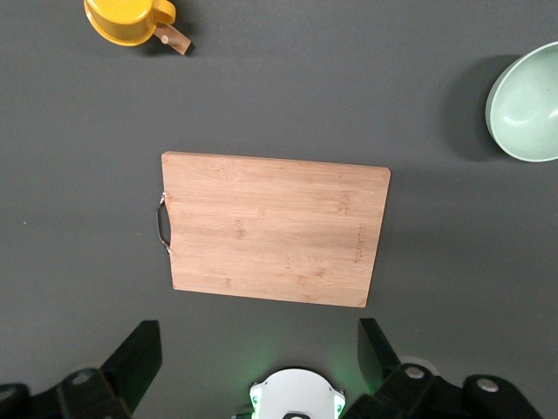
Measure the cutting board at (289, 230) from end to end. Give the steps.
True size ≈ 32.5 cm
Edge pixels: (169, 220), (377, 238)
Size in the image = √((377 − 169)² + (238 − 220)²) = 209 px
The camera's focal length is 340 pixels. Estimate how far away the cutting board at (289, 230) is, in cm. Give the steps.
Distance = focal length × true size ÷ size in the image = 340 × 32.5 ÷ 209 = 52.9 cm
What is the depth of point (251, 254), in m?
0.543
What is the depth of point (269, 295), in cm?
57.2
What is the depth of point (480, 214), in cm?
50.0
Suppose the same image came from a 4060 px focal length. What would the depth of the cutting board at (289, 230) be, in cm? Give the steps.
Distance = focal length × true size ÷ size in the image = 4060 × 32.5 ÷ 209 = 631.3 cm
